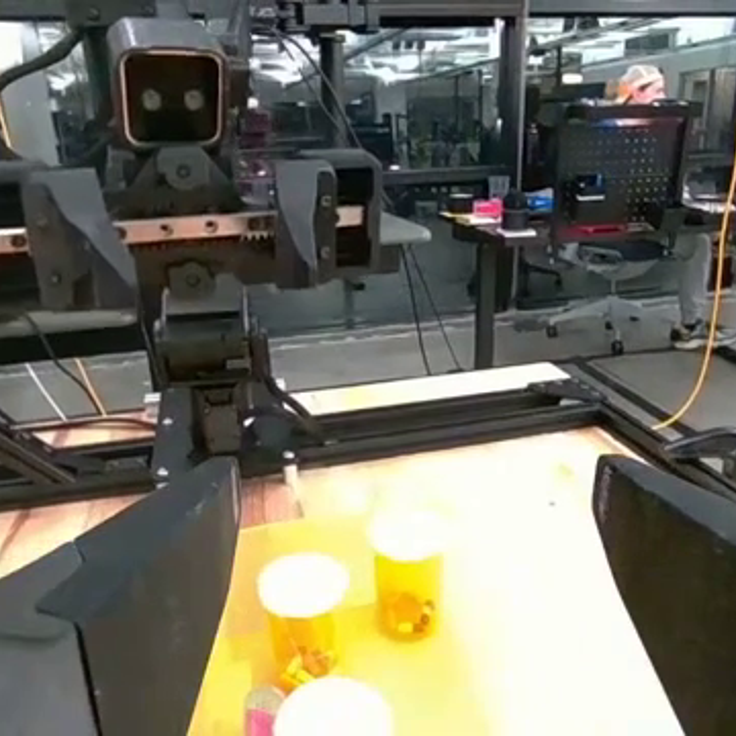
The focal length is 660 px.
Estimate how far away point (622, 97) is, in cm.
206.3
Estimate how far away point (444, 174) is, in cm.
341.0
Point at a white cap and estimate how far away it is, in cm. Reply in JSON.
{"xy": [334, 706], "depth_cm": 25.8}
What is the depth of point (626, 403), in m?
2.610
